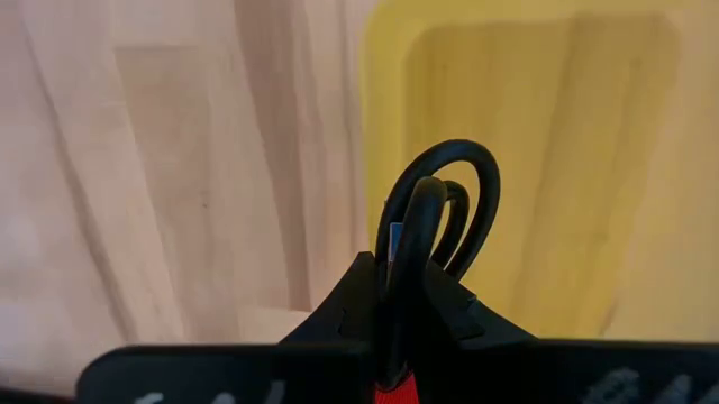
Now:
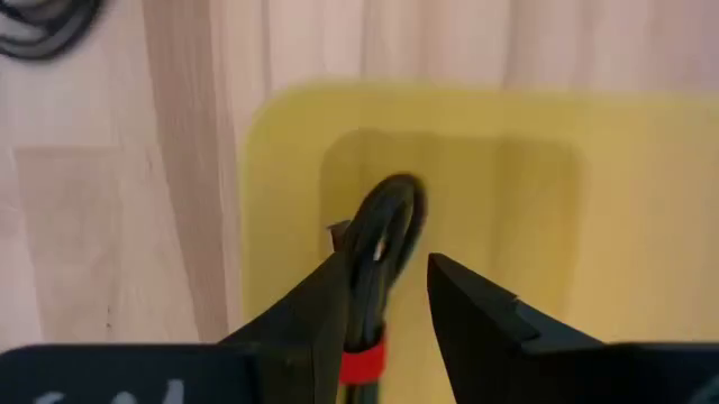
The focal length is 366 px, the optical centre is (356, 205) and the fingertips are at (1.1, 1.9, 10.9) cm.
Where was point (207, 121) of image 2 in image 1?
[282, 15]
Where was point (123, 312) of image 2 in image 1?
[215, 195]
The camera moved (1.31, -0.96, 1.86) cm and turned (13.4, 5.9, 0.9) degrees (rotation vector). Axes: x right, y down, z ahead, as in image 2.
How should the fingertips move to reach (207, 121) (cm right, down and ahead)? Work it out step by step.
Match in image 1: (282, 15)
Lens distortion: small
Corrected for the turn = (282, 15) rotated by (-13.4, -5.9, -0.9) degrees = (248, 112)
Shift in x = 248 - 207 = 41 px
Pixels from centre = 248 - 356 = -108 px
Depth = (focal length · move right - pixels from centre · move ahead) / shift = (366 · 1.31 - (-108) · 1.86) / 41 = (479.46 - (-200.88)) / 41 = 680.34 / 41 = 16.6 cm
Right of the camera = (x - centre x) · depth / focal length = (207 - 356) · 16.6 / 366 = -6.8 cm
Down from the camera = (y - centre y) · depth / focal length = (121 - 205) · 16.6 / 366 = -3.8 cm
From the fingertips = (right, down, depth) - fingertips = (-6.8, -3.8, 16.6) - (1.1, 1.9, 10.9) = (-7.9, -5.7, 5.7) cm
Would closing now pinch that exact spot? no
